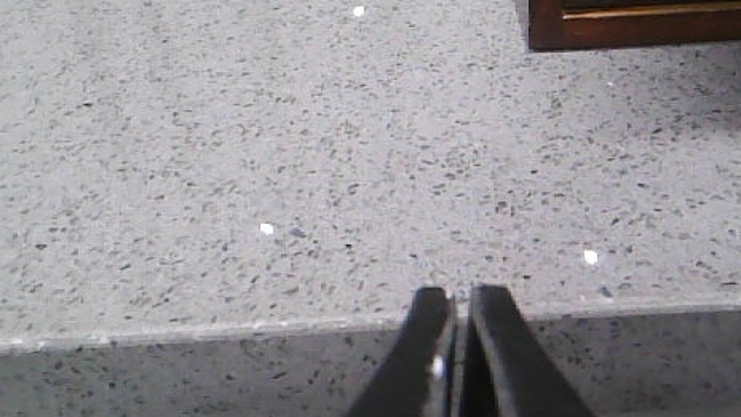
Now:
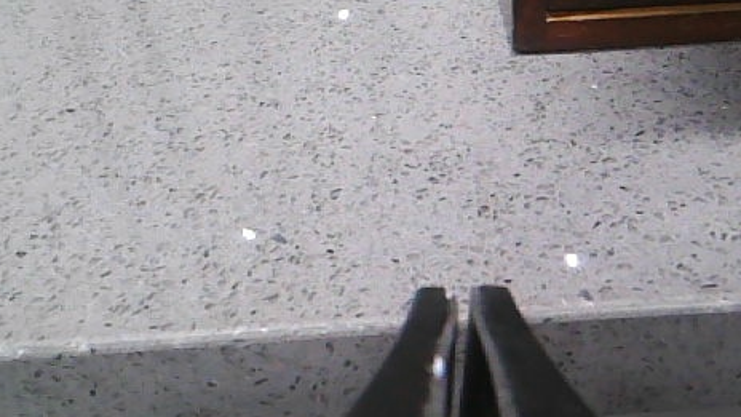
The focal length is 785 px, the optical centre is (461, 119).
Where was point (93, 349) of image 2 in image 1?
[114, 341]
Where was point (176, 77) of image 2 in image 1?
[193, 72]
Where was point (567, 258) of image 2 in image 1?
[586, 254]
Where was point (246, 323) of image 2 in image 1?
[266, 317]
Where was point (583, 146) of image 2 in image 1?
[600, 143]
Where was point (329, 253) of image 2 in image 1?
[347, 248]
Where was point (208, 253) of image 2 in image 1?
[227, 247]
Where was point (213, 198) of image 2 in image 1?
[231, 193]
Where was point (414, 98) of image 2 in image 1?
[430, 94]
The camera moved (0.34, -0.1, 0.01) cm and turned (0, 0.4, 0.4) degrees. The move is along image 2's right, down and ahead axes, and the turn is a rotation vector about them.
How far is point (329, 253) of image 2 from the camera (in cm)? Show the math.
In image 1: (347, 248)
Lens distortion: small
With the camera's turn undone = (347, 248) rotated by (0, -0.4, -0.4) degrees = (342, 249)
Shift in x = 342 - 329 = 13 px
Pixels from centre = 342 - 461 = -119 px
Depth = (focal length * move right - pixels from centre * move ahead) / shift = (785 * 0.34 - (-119) * 0.01) / 13 = (266.9 - (-1.19)) / 13 = 268.09 / 13 = 20.6 cm
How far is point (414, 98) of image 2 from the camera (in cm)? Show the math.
In image 1: (430, 94)
Lens distortion: small
With the camera's turn undone = (430, 94) rotated by (0, -0.4, -0.4) degrees = (424, 94)
Shift in x = 424 - 414 = 10 px
Pixels from centre = 424 - 461 = -37 px
Depth = (focal length * move right - pixels from centre * move ahead) / shift = (785 * 0.34 - (-37) * 0.01) / 10 = (266.9 - (-0.37)) / 10 = 267.27 / 10 = 26.7 cm
